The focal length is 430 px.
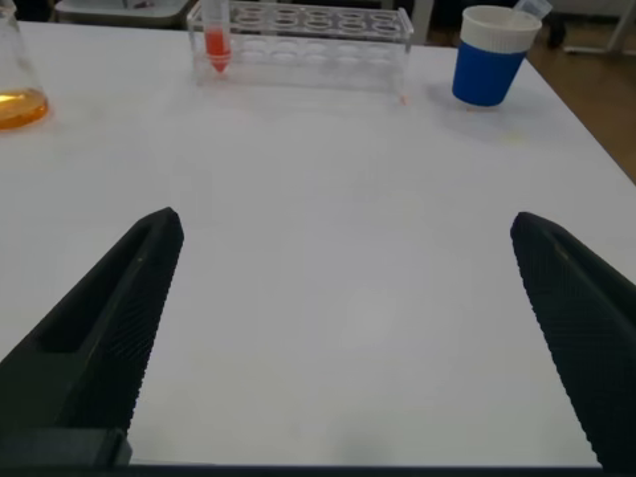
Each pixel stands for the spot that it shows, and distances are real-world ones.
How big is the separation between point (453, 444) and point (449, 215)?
18.6cm

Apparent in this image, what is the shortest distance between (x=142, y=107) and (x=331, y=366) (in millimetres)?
355

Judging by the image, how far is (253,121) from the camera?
17.63 inches

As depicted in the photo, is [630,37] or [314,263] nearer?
[314,263]

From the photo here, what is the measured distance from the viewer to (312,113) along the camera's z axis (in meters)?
0.466

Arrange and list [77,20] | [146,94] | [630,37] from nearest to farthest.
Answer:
1. [146,94]
2. [77,20]
3. [630,37]

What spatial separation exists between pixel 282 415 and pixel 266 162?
0.235 m

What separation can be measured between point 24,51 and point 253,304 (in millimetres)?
340

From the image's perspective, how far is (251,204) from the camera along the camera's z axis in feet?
1.149

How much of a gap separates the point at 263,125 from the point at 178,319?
24.4cm

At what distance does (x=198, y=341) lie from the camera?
0.258m

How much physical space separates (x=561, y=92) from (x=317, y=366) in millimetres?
2565

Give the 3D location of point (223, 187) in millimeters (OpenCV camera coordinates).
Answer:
(-81, -43, 366)

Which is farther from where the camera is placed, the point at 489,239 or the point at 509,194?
the point at 509,194

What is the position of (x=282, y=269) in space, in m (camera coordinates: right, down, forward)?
(-0.025, 0.022, 0.302)

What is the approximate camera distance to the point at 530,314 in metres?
0.285

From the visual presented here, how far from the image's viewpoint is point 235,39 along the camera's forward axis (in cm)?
52.1

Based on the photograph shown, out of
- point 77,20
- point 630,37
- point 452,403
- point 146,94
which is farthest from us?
point 630,37

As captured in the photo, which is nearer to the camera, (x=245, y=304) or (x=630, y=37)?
(x=245, y=304)

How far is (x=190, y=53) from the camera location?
568mm

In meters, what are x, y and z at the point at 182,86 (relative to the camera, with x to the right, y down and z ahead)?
(-0.158, -0.176, 0.498)

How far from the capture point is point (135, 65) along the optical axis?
1.751ft

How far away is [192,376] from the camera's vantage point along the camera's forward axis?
0.791 feet
